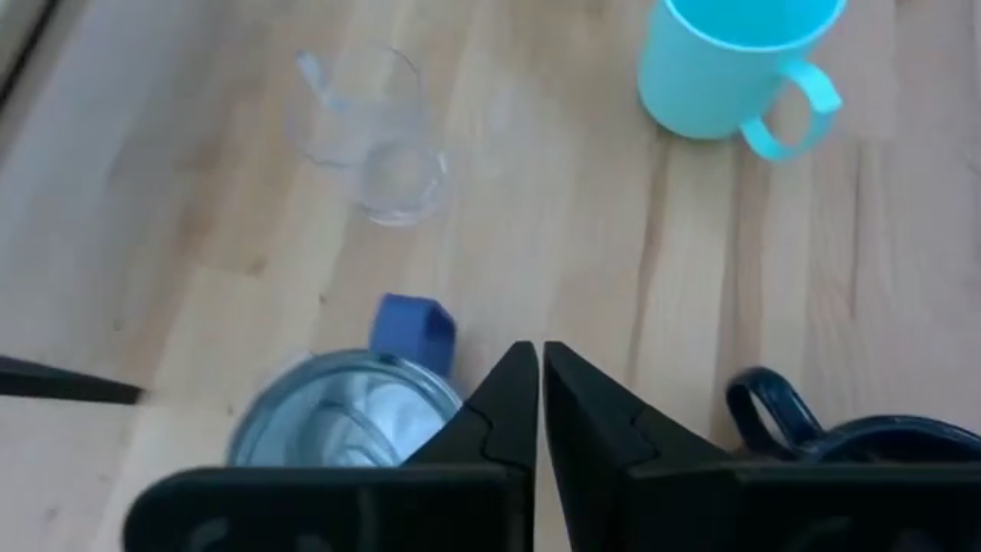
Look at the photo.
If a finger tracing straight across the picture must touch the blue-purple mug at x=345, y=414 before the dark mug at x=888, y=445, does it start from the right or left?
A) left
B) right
A
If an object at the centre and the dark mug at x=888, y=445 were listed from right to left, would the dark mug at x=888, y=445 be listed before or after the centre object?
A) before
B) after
A
